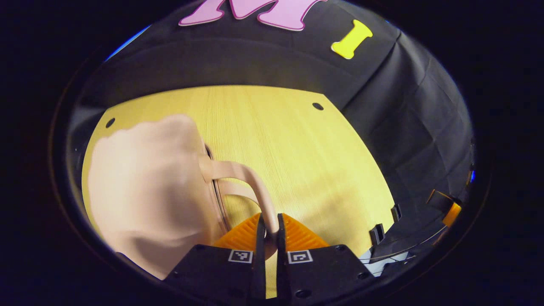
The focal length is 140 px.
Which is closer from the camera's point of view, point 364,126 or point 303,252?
point 303,252

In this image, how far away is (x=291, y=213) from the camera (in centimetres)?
23.3

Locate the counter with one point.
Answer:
(298, 149)

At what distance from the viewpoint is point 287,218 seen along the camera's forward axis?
121 millimetres

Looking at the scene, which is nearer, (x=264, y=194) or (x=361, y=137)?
(x=264, y=194)

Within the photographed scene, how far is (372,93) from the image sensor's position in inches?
13.33

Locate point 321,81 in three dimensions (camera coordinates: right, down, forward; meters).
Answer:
(0.191, -0.321, 0.423)

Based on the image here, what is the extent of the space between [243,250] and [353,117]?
616 millimetres

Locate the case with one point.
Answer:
(149,191)

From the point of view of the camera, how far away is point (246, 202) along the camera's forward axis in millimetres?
217

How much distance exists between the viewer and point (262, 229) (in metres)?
0.100

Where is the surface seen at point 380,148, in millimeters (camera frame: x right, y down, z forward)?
(522, -41, 497)

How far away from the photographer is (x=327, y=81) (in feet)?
1.359

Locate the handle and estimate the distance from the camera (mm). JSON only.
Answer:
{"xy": [249, 174], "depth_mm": 136}

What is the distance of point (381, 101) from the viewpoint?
1.124ft

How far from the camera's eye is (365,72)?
0.293 m

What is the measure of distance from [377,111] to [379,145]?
201 mm

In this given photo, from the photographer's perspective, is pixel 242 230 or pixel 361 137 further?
pixel 361 137

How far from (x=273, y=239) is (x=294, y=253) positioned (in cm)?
4.1

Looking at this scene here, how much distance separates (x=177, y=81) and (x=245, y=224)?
45.6cm
